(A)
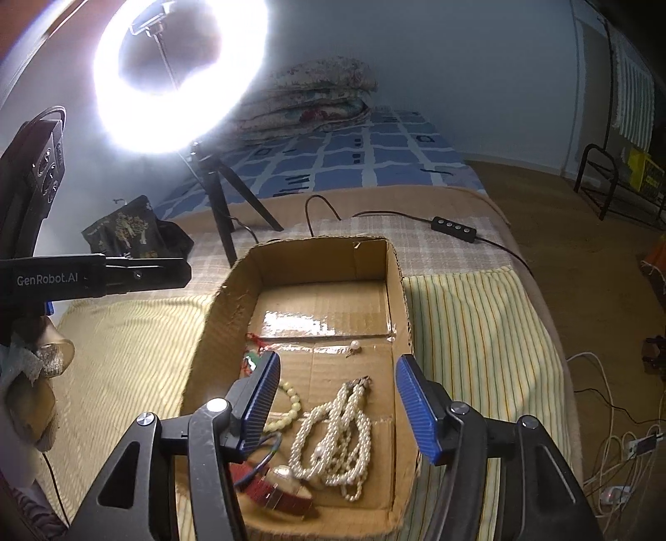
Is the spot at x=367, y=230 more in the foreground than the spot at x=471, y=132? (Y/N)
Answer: Y
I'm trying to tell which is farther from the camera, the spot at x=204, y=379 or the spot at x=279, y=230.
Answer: the spot at x=279, y=230
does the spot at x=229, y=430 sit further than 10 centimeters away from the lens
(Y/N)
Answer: N
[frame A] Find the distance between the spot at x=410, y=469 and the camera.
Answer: approximately 12.7 centimeters
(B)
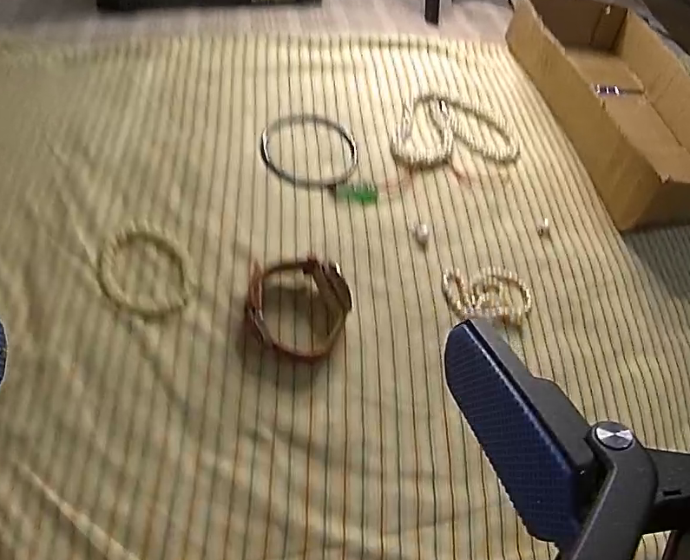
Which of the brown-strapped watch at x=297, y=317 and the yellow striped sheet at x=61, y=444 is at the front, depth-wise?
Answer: the yellow striped sheet
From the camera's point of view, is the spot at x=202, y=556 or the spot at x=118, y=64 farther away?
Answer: the spot at x=118, y=64
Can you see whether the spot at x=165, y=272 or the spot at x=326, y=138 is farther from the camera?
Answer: the spot at x=326, y=138
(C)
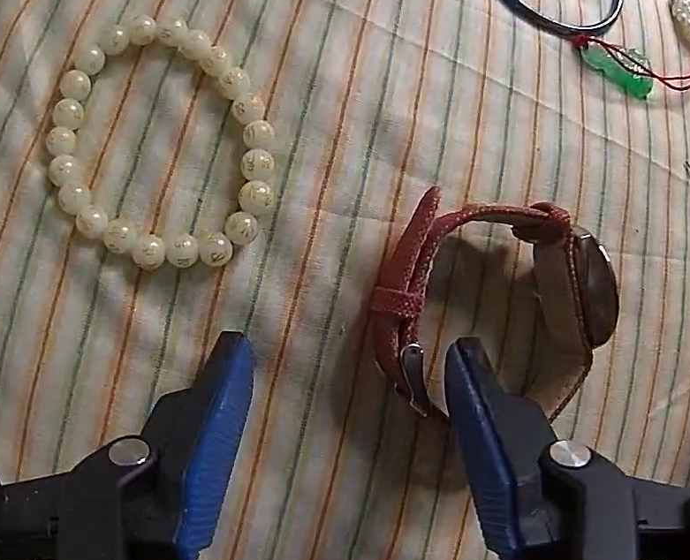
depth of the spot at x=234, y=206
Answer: approximately 12.4 centimeters
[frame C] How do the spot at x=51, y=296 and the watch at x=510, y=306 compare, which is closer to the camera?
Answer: the spot at x=51, y=296
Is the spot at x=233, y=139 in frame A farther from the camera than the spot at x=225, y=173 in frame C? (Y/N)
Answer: Y
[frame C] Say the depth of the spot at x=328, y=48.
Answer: approximately 13.3 centimeters
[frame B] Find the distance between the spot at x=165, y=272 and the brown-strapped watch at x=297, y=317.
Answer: approximately 8.1 centimeters
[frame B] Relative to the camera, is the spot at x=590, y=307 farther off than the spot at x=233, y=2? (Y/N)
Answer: N
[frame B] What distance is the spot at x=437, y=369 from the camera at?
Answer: approximately 30.5 centimeters
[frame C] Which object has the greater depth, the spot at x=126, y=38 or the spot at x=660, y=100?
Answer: the spot at x=660, y=100
